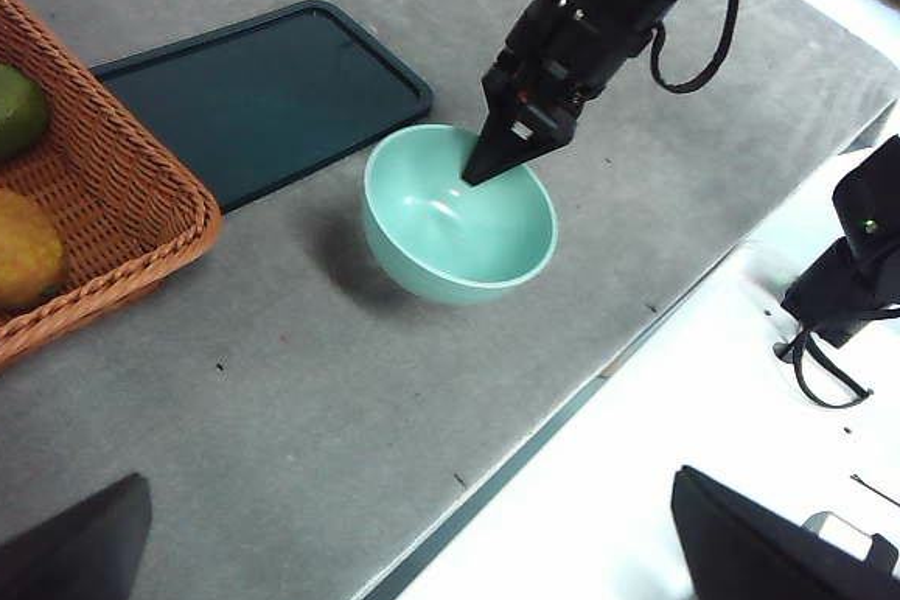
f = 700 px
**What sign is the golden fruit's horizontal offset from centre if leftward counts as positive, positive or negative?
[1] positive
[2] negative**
[1] positive

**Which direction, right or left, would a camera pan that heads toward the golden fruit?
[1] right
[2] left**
[2] left

